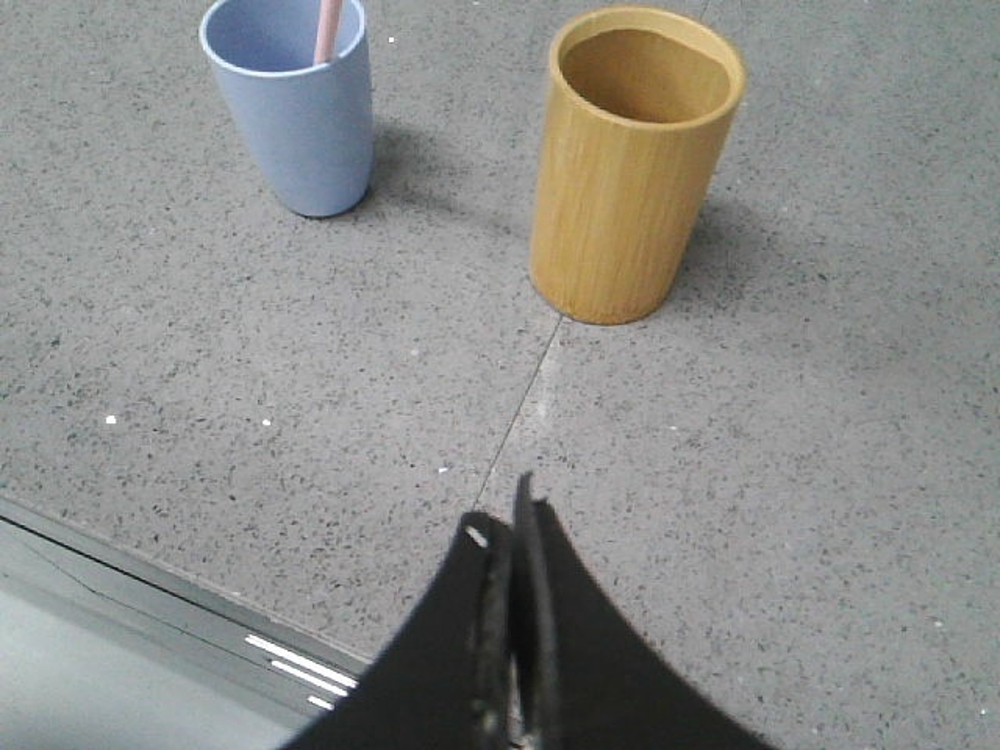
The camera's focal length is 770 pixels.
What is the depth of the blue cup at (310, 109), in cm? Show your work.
Actual size ≈ 6.9 cm
Opposite edges: (230, 109), (371, 109)
Apparent size = 371 - 230 = 141 px
Depth = focal length · actual size / apparent size = 770 · 6.9 / 141 = 37.7 cm
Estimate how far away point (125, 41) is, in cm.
53.3
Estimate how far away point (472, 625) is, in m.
0.081
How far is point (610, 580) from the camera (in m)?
0.332
